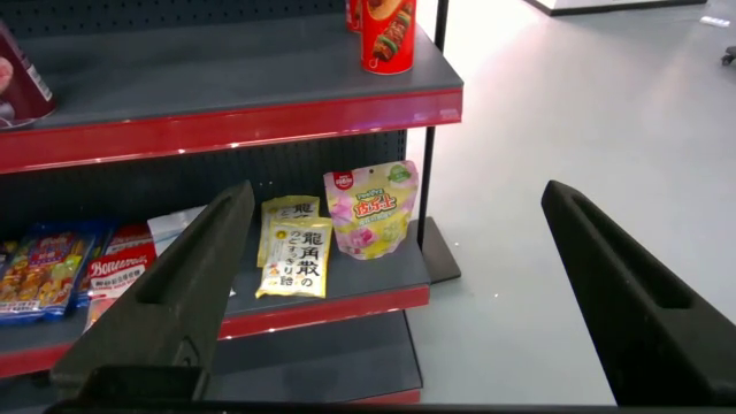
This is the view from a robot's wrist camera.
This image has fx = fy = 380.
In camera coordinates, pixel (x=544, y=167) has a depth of 191.7 cm.
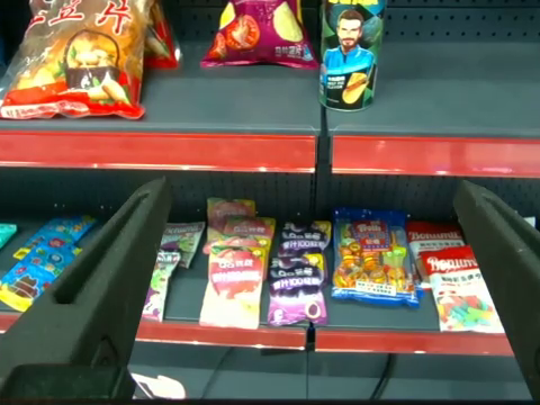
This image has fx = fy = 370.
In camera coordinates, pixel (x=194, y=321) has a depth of 68.4 cm.
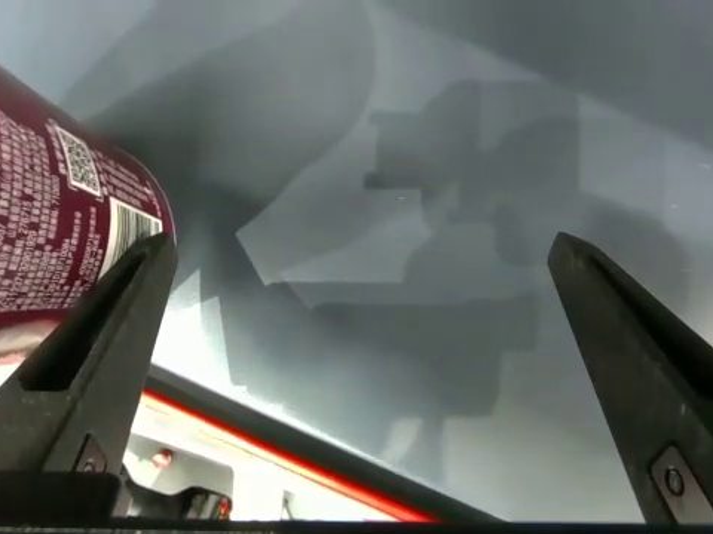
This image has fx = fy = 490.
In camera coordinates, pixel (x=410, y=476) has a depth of 15.4 cm.
